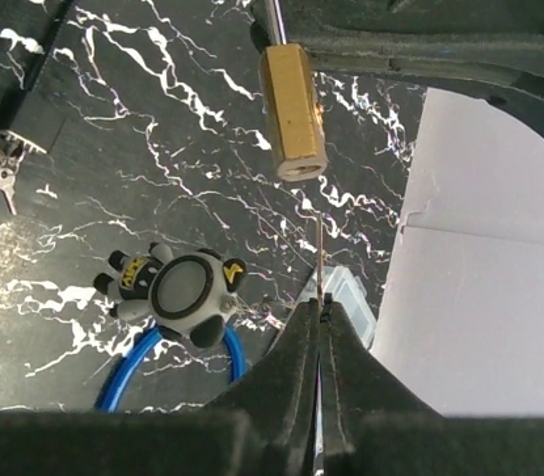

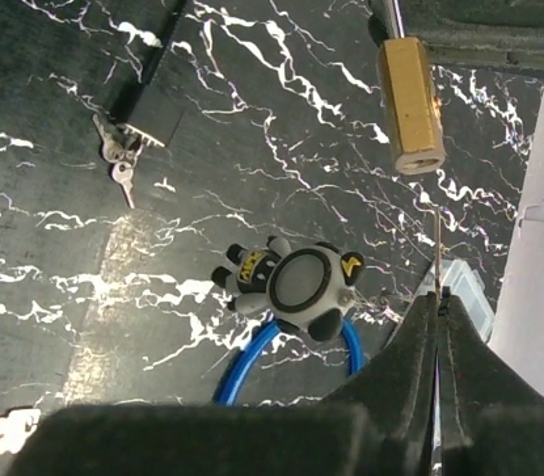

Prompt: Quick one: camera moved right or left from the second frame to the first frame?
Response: Right.

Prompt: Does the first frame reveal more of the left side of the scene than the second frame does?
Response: No.

